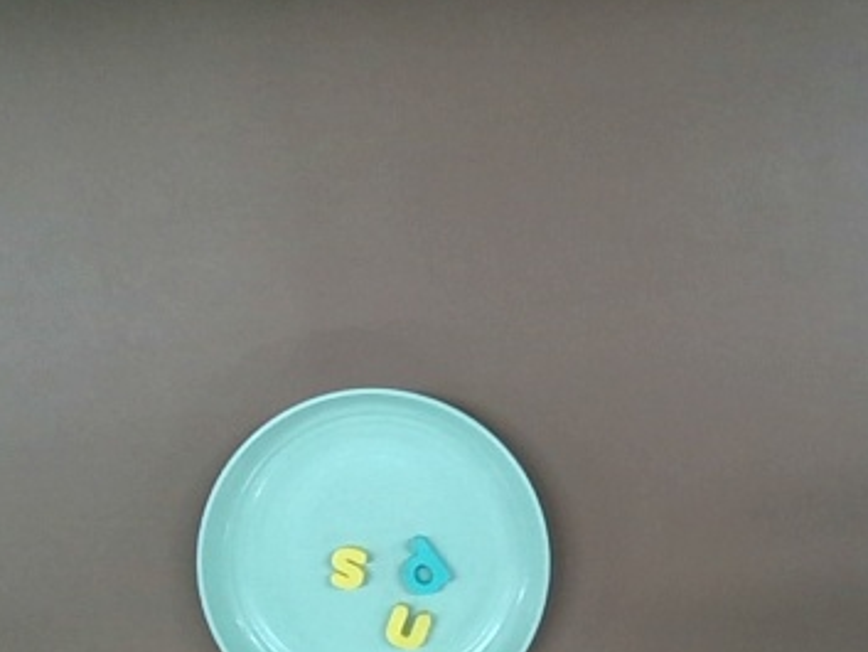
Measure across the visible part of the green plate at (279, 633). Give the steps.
Actual size ≈ 19.9 cm
Edge pixels: (197, 563), (549, 563)
Size in the image = 549 − 197 = 352 px
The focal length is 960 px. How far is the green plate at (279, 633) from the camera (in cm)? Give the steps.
Depth = focal length × actual size / size in the image = 960 × 19.9 / 352 = 54.3 cm
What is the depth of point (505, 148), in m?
0.547
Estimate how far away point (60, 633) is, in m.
0.564
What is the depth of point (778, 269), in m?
0.552
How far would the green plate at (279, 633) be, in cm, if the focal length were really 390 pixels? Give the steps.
Depth = focal length × actual size / size in the image = 390 × 19.9 / 352 = 22.0 cm
